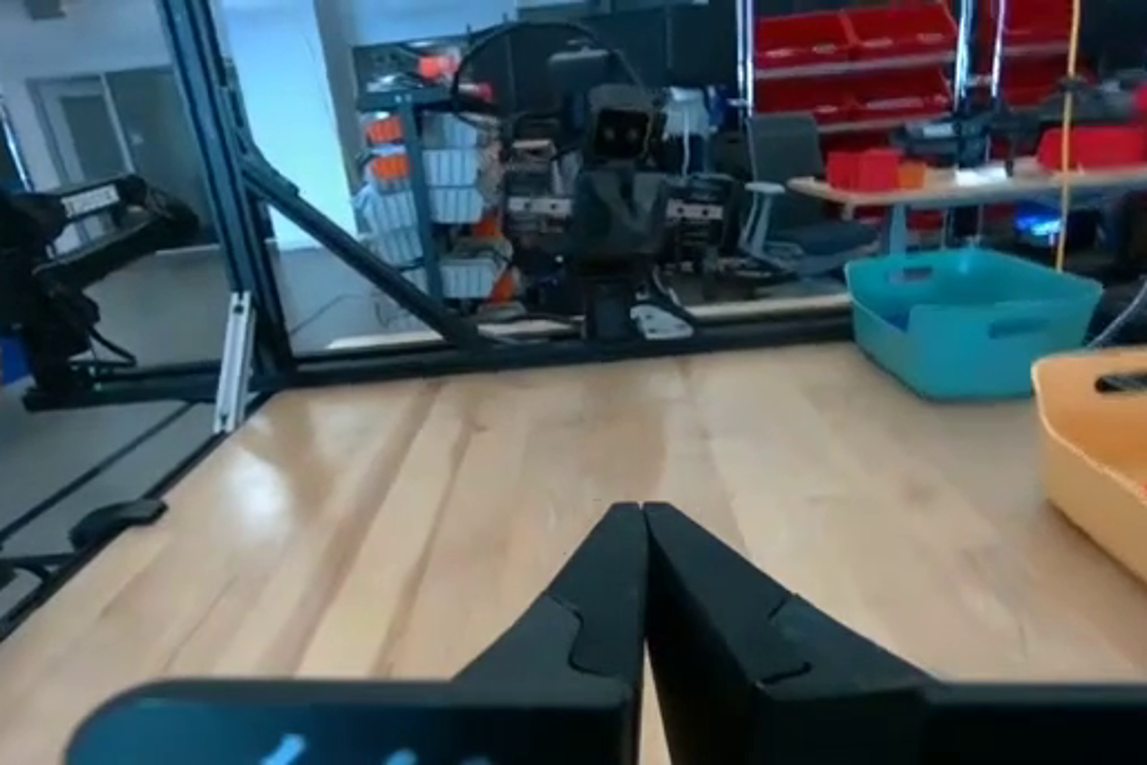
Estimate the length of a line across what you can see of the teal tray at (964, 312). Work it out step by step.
Physical size ≈ 18.3 cm
Opposite edges: (854, 331), (1091, 316)
Apparent size = √((1091 - 854)² + (331 - 316)²) = 237 px
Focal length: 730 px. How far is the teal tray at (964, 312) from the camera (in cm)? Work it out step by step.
Depth = focal length · physical size / apparent size = 730 · 18.3 / 237 = 56.4 cm
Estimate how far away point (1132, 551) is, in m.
0.338
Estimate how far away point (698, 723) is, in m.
0.074
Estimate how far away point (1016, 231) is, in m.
3.614
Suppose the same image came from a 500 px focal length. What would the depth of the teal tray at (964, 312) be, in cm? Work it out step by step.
Depth = focal length · physical size / apparent size = 500 · 18.3 / 237 = 38.6 cm
